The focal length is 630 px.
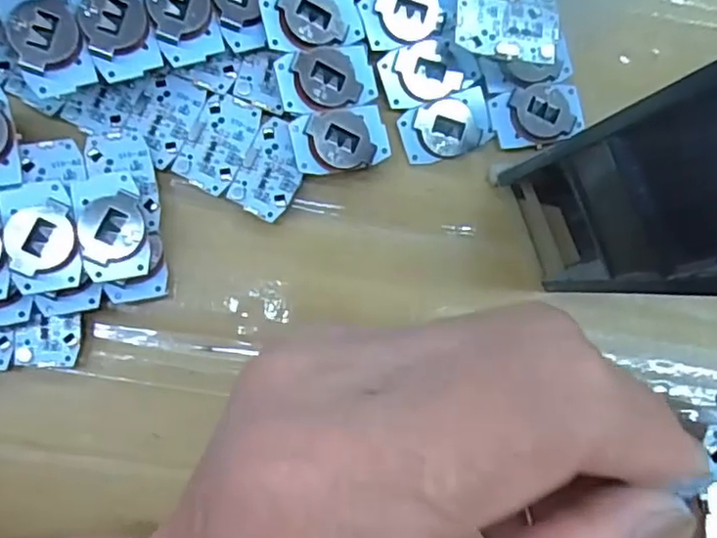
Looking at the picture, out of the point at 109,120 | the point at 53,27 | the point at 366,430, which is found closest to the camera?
the point at 366,430

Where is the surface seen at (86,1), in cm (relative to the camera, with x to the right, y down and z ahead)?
(-7.3, -7.2, 17.0)

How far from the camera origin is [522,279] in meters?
0.20

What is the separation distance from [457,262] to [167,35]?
0.11 meters

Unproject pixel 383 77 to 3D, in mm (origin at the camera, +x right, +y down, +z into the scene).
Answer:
(8, -59, 194)

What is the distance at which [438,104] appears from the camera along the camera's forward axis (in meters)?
0.19

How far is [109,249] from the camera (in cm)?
17.4

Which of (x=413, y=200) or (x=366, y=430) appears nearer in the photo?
(x=366, y=430)

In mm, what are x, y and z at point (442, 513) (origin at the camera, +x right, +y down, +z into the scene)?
(12, 35, 89)

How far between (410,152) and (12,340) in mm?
129

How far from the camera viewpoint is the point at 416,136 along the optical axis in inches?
7.76

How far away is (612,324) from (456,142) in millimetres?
76

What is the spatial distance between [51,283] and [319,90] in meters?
0.09

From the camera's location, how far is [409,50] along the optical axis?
0.619 feet

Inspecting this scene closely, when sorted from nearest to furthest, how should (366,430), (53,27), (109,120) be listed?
(366,430) < (53,27) < (109,120)

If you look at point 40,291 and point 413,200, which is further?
point 413,200

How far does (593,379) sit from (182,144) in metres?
0.14

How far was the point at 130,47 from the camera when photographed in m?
0.17

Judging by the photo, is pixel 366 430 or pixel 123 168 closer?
pixel 366 430

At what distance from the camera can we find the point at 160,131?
7.49 inches

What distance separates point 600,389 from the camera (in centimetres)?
9.5

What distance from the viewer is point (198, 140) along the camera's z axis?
0.19 meters

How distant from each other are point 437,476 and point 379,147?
0.12 m
